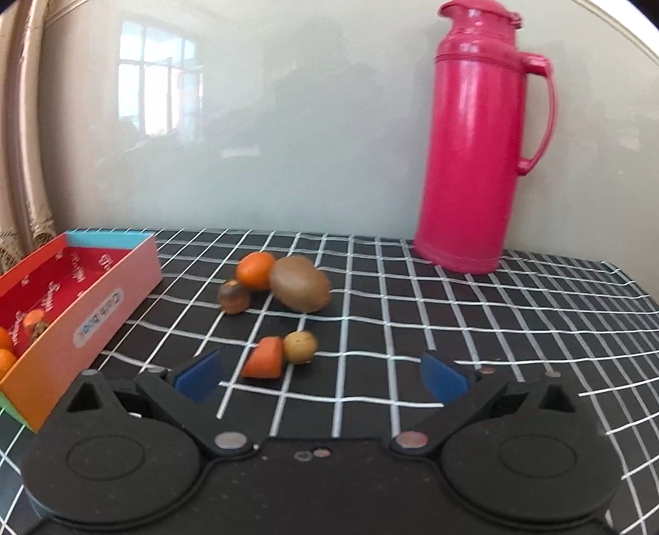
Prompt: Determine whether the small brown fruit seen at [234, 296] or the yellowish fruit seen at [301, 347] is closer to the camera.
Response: the yellowish fruit

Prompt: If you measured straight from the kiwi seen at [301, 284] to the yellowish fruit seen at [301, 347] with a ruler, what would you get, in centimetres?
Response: 6.7 cm

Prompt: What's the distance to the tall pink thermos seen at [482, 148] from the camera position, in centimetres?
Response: 30.7 cm

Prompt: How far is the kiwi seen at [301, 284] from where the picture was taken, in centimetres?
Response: 26.9 cm

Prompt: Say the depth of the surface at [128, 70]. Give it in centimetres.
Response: 37.6 cm

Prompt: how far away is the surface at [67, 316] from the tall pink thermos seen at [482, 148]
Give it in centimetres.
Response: 44.8 cm

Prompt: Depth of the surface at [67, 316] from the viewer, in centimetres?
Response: 17.2 cm

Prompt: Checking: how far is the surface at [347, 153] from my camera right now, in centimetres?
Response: 43.6 cm

